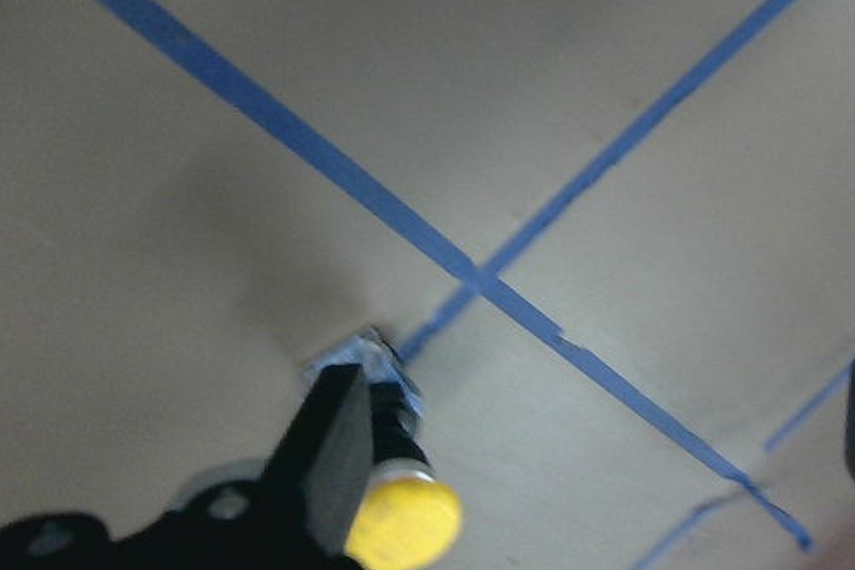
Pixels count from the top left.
Give the horizontal offset in the image from the fingertips to the yellow cap. Use cm.
left by 5.7
Gripper vs the yellow cap in the camera picture: move up or move down to point straight at it?
down
Measured only along the gripper's pointing direction, how far away from the fingertips is the yellow cap in cm? Digits only.
7.3
